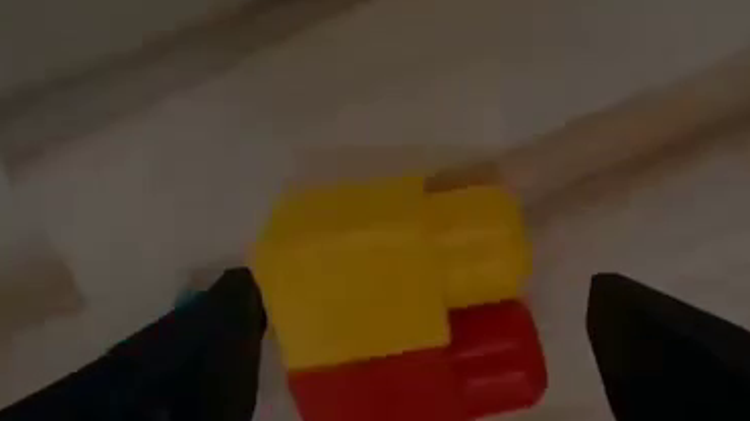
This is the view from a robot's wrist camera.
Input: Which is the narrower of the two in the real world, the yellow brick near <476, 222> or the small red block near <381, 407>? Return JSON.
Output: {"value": "yellow brick"}
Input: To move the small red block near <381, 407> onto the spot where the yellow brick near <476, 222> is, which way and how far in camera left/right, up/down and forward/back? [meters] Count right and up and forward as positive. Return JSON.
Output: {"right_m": 0.019, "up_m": 0.039, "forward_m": -0.004}
